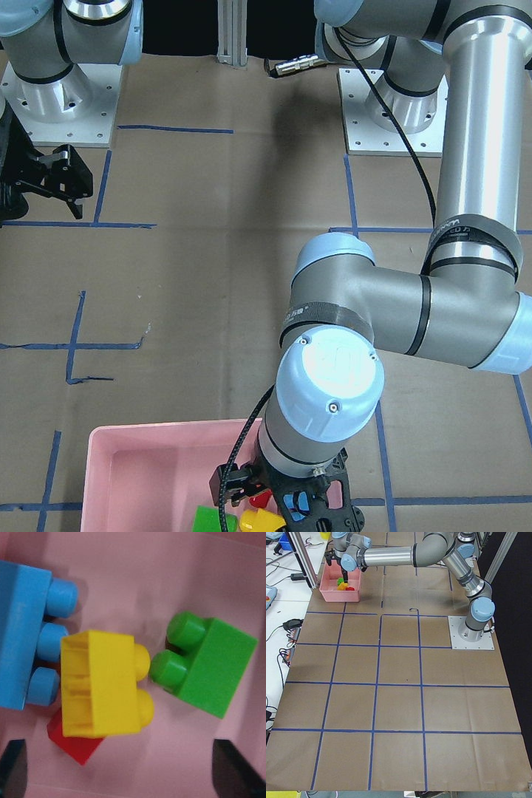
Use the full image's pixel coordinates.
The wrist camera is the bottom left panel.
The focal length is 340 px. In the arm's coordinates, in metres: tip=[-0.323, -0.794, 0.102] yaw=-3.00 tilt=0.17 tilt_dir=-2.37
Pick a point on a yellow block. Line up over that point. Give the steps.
Yellow block: pixel (102, 683)
Where the gripper would land: (116, 734)
Offset right in the image ≈ -0.006 m
Offset up in the image ≈ 0.027 m
Image right, in the arm's axes = (cos(yaw), sin(yaw)) = (cos(-3.00), sin(-3.00)) = (-0.990, -0.141)
Image up, in the arm's axes = (-sin(yaw), cos(yaw)) = (0.141, -0.990)
Move = offset right · image right + offset up · image up = -0.006 · (-0.990, -0.141) + 0.027 · (0.141, -0.990) = (0.010, -0.026) m
Target = tip + move = (-0.323, -0.794) + (0.010, -0.026) = (-0.313, -0.820) m
Length of the move = √(0.010² + (-0.026)²) = 0.028 m
Lined up before the move (within 0.02 m)? 0.028 ≥ 0.02, so no
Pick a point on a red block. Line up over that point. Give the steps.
Red block: pixel (77, 744)
Where the gripper would land: (116, 734)
Offset right in the image ≈ -0.017 m
Offset up in the image ≈ -0.025 m
Image right, in the arm's axes = (cos(yaw), sin(yaw)) = (cos(-3.00), sin(-3.00)) = (-0.990, -0.141)
Image up, in the arm's axes = (-sin(yaw), cos(yaw)) = (0.141, -0.990)
Move = offset right · image right + offset up · image up = -0.017 · (-0.990, -0.141) + (-0.025) · (0.141, -0.990) = (0.013, 0.027) m
Target = tip + move = (-0.323, -0.794) + (0.013, 0.027) = (-0.310, -0.767) m
Length of the move = √(0.013² + 0.027²) = 0.030 m
Lined up before the move (within 0.02 m)? 0.030 ≥ 0.02, so no
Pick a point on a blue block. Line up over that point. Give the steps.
Blue block: pixel (16, 642)
Where the gripper would land: (116, 734)
Offset right in the image ≈ -0.056 m
Offset up in the image ≈ 0.047 m
Image right, in the arm's axes = (cos(yaw), sin(yaw)) = (cos(-3.00), sin(-3.00)) = (-0.990, -0.141)
Image up, in the arm's axes = (-sin(yaw), cos(yaw)) = (0.141, -0.990)
Move = offset right · image right + offset up · image up = -0.056 · (-0.990, -0.141) + 0.047 · (0.141, -0.990) = (0.062, -0.039) m
Target = tip + move = (-0.323, -0.794) + (0.062, -0.039) = (-0.261, -0.833) m
Length of the move = √(0.062² + (-0.039)²) = 0.073 m
Lined up before the move (within 0.02 m)? 0.073 ≥ 0.02, so no
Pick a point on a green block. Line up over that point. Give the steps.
Green block: pixel (211, 664)
Where the gripper would land: (116, 734)
Offset right in the image ≈ 0.079 m
Offset up in the image ≈ 0.028 m
Image right, in the arm's axes = (cos(yaw), sin(yaw)) = (cos(-3.00), sin(-3.00)) = (-0.990, -0.141)
Image up, in the arm's axes = (-sin(yaw), cos(yaw)) = (0.141, -0.990)
Move = offset right · image right + offset up · image up = 0.079 · (-0.990, -0.141) + 0.028 · (0.141, -0.990) = (-0.074, -0.039) m
Target = tip + move = (-0.323, -0.794) + (-0.074, -0.039) = (-0.397, -0.833) m
Length of the move = √((-0.074)² + (-0.039)²) = 0.084 m
Lined up before the move (within 0.02 m)? 0.084 ≥ 0.02, so no
